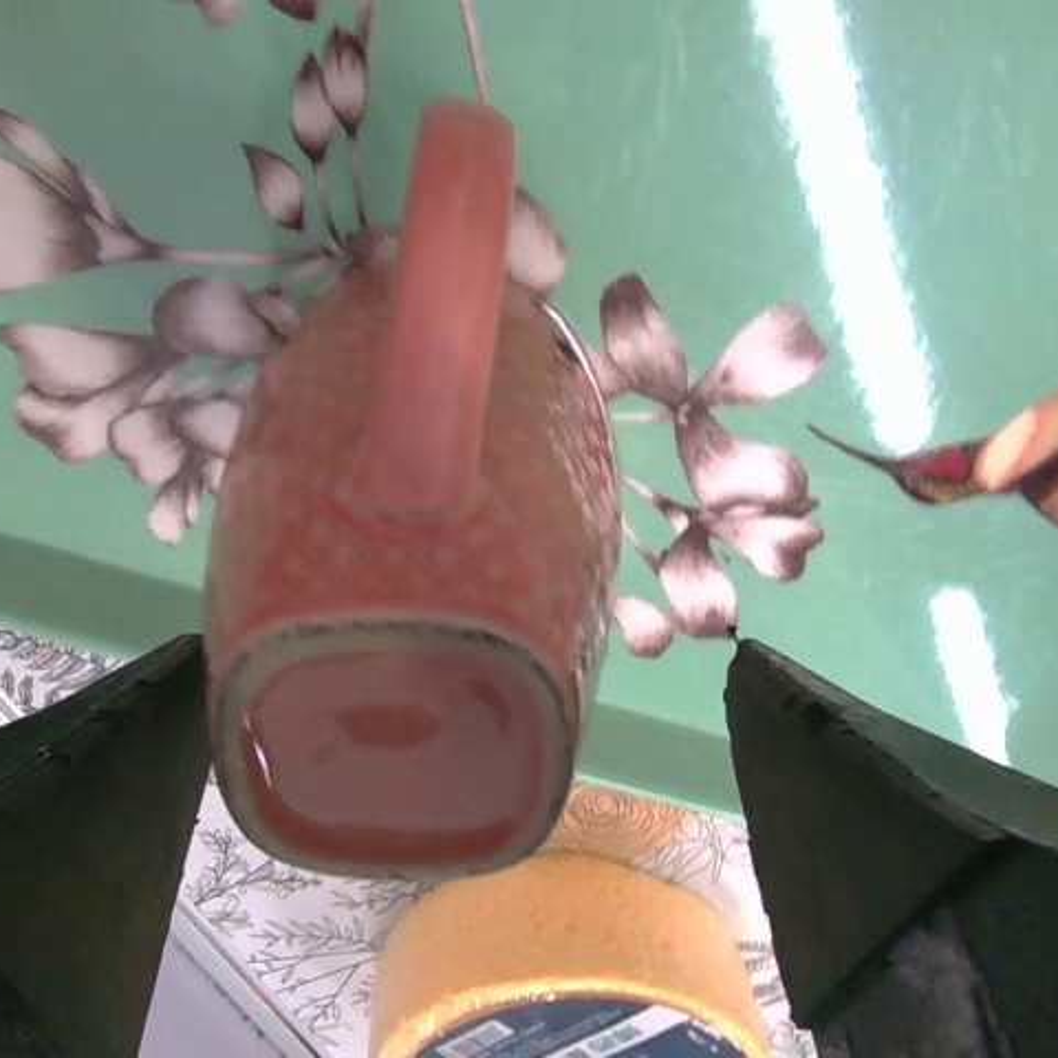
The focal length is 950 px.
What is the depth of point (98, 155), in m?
0.159
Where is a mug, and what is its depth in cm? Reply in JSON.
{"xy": [413, 530], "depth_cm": 10.9}
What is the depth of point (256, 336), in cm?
17.5
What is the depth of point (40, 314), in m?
0.173
